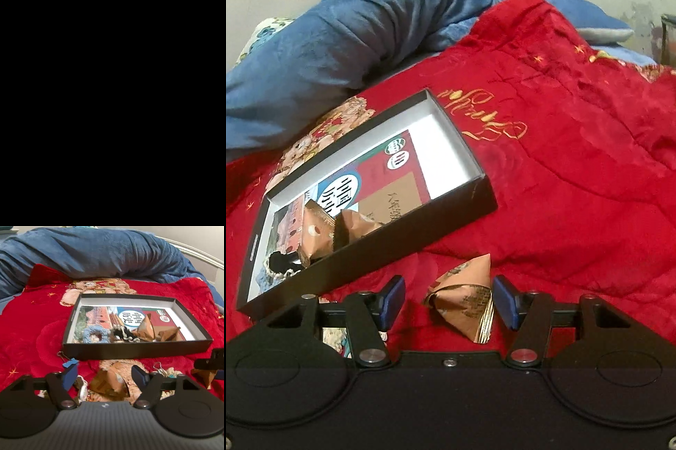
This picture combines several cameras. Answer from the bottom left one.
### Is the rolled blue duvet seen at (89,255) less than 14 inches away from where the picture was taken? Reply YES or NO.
NO.

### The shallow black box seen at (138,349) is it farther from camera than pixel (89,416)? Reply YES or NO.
YES.

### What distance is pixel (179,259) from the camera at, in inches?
Approx. 24.2 inches.

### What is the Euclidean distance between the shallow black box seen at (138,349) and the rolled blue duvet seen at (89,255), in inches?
Approx. 19.4 inches.

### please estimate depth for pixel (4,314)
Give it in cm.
Approx. 31.4 centimetres.

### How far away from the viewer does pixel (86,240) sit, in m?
Approx. 0.447 metres.

